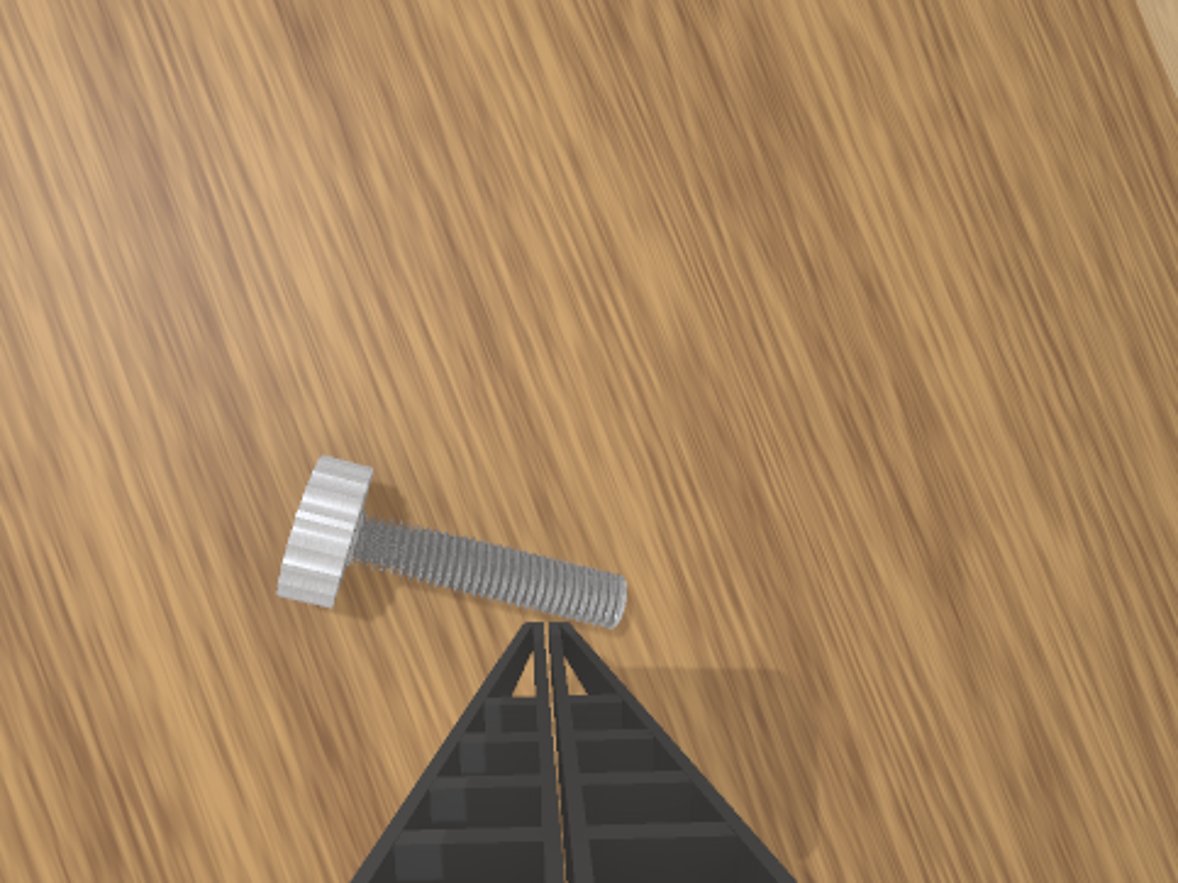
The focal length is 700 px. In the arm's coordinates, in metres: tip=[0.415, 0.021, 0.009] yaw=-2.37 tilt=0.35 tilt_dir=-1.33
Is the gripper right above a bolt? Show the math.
Bolt: at (428, 557)
Going straight down, the gripper lands at: (506, 592)
Offset right in the picture ≈ -0.016 m
Offset up in the picture ≈ 0.008 m
Picture right, in the arm's axes = (cos(yaw), sin(yaw)) = (cos(-2.37), sin(-2.37)) = (-0.717, -0.697)
Picture up, in the arm's axes = (-sin(yaw), cos(yaw)) = (0.697, -0.717)
Move = offset right · picture right + offset up · picture up = -0.016 · (-0.717, -0.697) + 0.008 · (0.697, -0.717) = (0.017, 0.005) m
Target = tip + move = (0.415, 0.021) + (0.017, 0.005) = (0.432, 0.026) m
Distance to move = √(0.017² + 0.005²) = 0.018 m
Lined up (within 0.02 m)? 0.018 < 0.02, so yes
